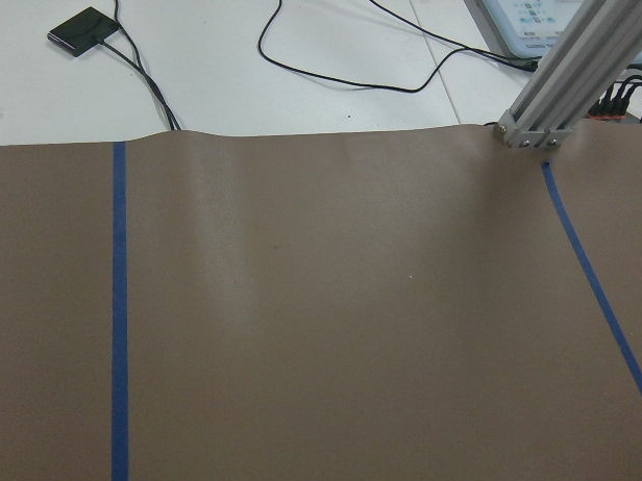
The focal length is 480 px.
Tell me the depth offset from the spot at (92, 174) to the spot at (361, 76). 0.260 m farther.
